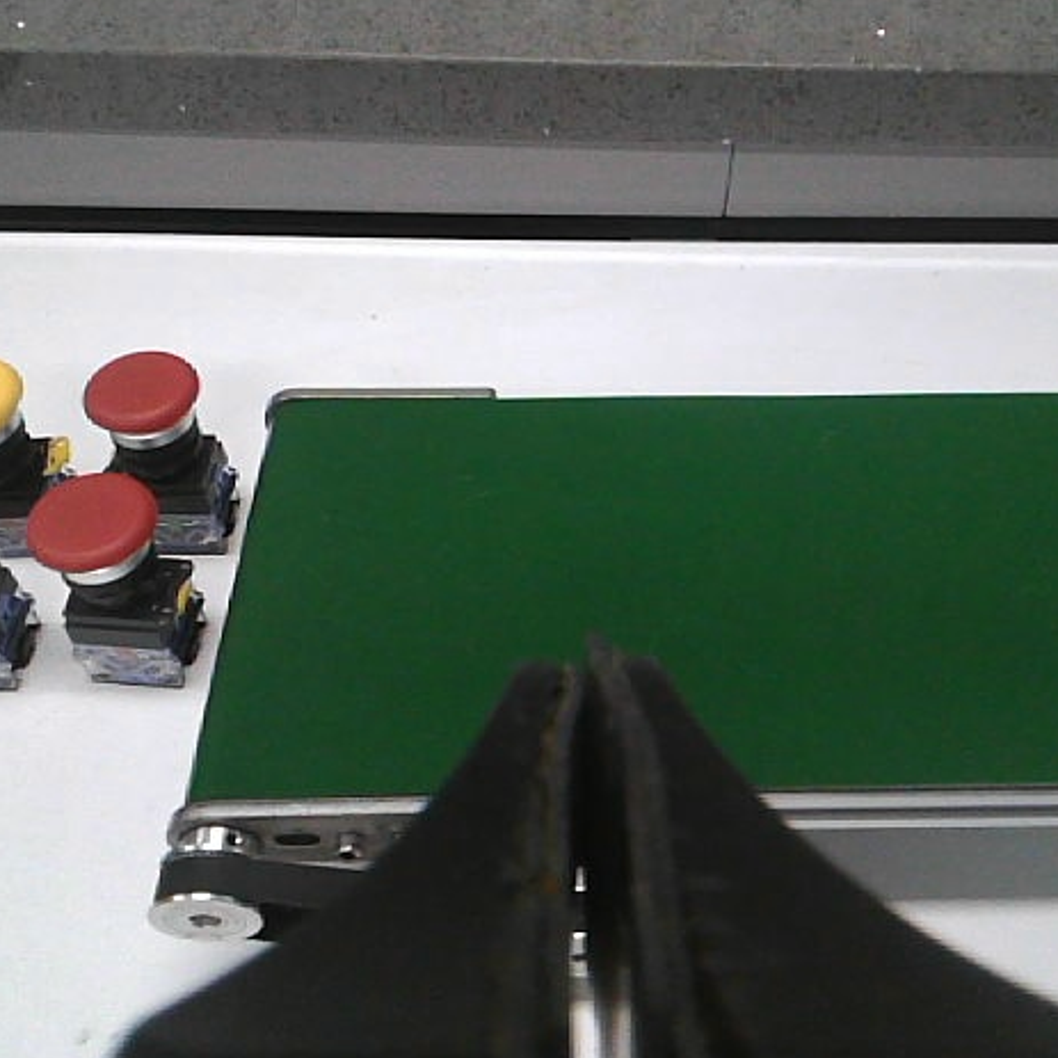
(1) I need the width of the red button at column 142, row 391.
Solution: 4 centimetres
